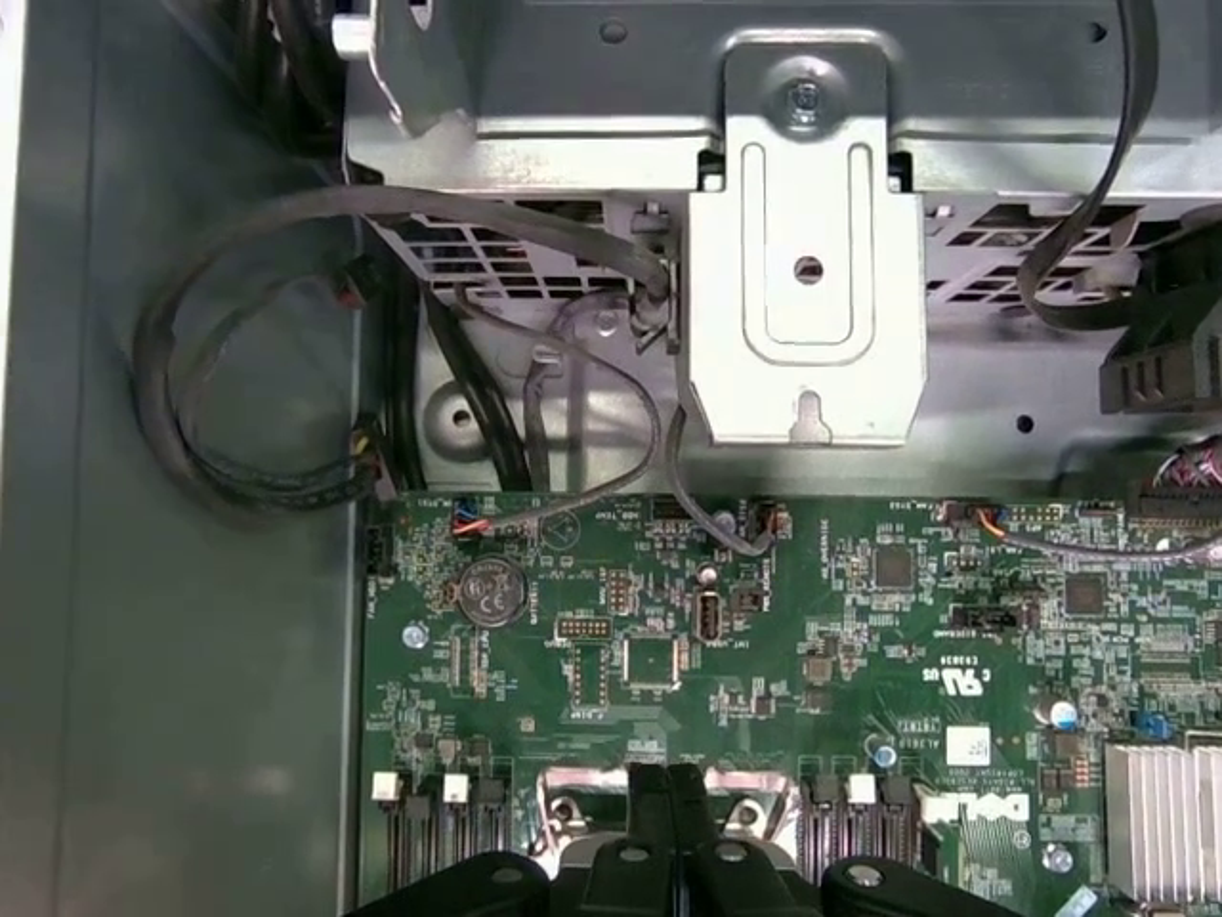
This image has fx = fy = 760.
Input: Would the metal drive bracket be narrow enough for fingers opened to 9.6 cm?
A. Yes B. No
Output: A.
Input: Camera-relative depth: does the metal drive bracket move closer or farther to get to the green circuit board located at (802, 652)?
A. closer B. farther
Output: B.
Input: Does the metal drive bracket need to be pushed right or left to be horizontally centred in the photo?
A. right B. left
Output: B.
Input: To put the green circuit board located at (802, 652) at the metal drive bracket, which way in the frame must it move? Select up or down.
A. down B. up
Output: B.
